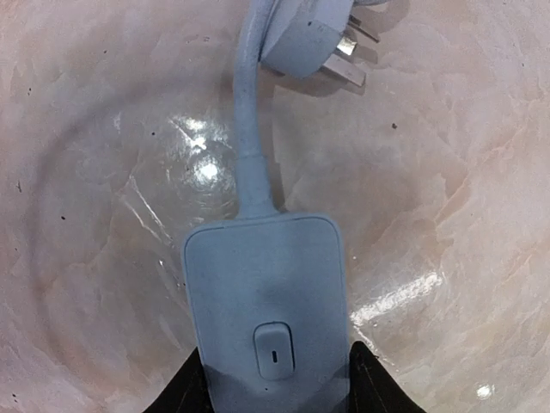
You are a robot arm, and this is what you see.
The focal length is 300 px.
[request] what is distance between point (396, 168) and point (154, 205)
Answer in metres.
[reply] about 0.090 m
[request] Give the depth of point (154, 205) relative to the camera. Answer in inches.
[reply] about 4.2 in
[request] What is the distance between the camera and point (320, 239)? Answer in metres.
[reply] about 0.076 m
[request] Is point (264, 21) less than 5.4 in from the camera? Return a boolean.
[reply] true
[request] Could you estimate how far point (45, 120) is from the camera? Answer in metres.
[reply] about 0.105 m
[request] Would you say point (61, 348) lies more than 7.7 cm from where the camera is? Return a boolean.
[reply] true
